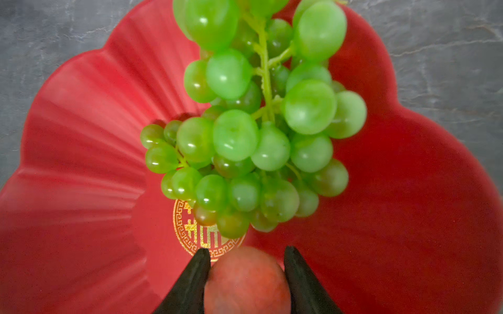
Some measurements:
Find: distance between gripper tips and the grapes at pixel (253, 141). about 6.4 centimeters
